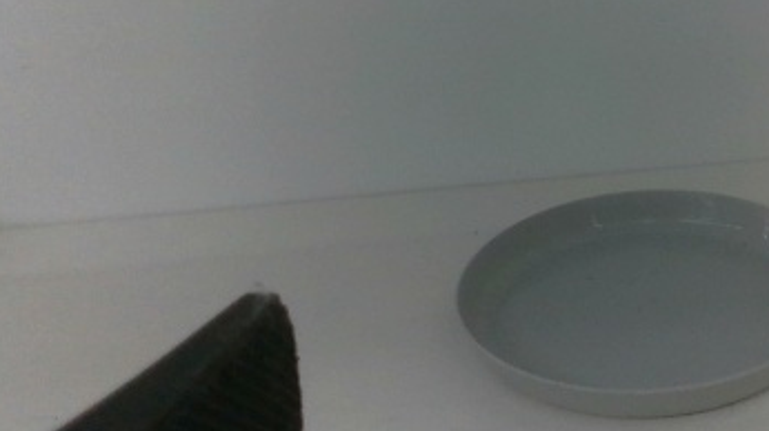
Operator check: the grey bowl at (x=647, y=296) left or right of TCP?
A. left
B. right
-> B
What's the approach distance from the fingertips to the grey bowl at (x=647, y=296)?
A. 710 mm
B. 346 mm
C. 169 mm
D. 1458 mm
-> B
